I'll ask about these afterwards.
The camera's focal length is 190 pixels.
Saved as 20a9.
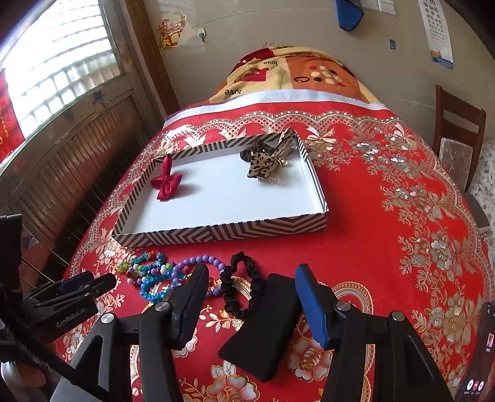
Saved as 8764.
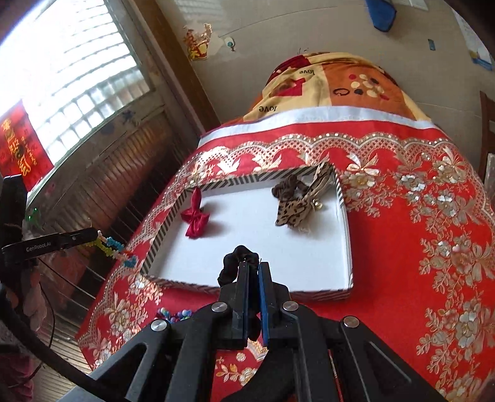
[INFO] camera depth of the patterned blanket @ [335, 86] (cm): 47.4
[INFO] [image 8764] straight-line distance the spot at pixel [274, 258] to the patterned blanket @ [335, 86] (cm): 53.2
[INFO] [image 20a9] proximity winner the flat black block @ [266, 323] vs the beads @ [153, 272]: flat black block
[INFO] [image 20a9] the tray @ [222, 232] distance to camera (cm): 24.2
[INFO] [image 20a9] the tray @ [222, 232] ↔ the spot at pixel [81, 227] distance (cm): 52.2
